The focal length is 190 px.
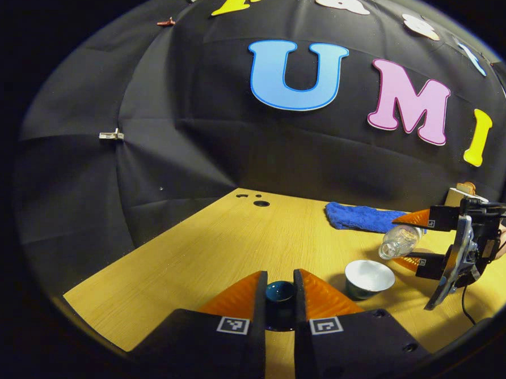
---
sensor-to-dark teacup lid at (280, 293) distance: 10.7 cm.
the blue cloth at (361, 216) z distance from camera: 45.6 cm.
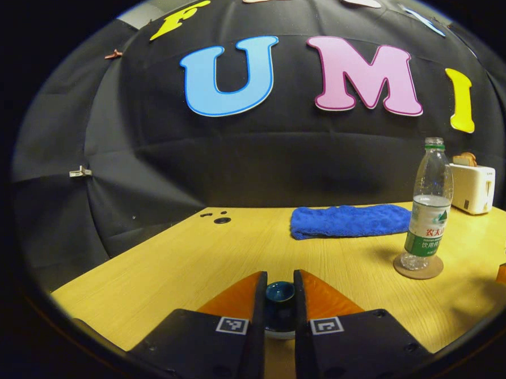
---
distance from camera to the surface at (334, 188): 51.1 cm.
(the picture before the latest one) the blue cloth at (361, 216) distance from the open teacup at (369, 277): 30.0 cm.
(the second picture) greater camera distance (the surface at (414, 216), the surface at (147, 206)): The surface at (147, 206).
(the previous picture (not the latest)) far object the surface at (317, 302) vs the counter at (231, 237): The counter at (231, 237).
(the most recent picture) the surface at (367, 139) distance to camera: 41.9 cm.
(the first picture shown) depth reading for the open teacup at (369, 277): 20.0 cm.
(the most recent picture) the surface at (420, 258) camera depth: 15.3 cm.
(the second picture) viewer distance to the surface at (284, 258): 30.2 cm.
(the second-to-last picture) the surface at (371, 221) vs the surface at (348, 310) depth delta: 36.4 cm.
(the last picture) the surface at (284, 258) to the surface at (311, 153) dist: 33.6 cm.
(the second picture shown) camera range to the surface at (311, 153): 48.6 cm.
